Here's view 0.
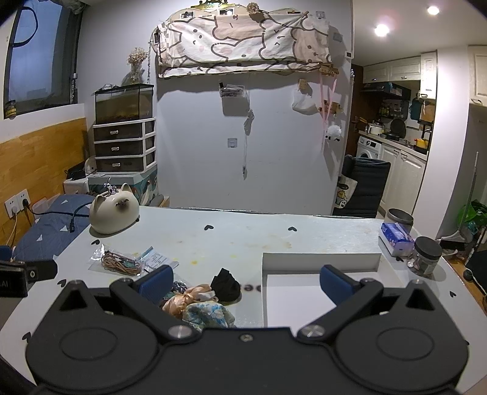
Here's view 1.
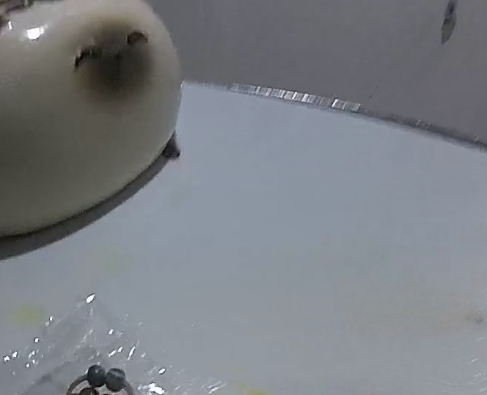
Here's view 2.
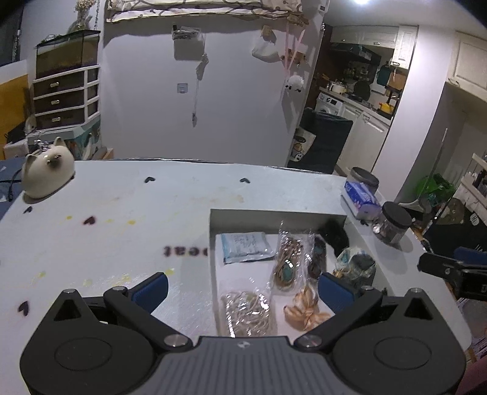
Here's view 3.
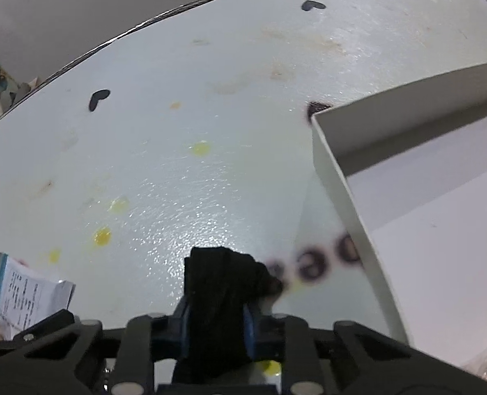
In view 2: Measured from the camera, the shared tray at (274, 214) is 460 mm away.
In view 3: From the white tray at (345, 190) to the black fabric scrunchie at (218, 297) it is 76 mm.
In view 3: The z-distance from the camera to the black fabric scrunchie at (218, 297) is 126 mm.
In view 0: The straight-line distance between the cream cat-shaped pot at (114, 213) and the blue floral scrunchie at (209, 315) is 452 mm.
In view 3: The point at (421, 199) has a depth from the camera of 175 mm.
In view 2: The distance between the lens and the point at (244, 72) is 991 mm.
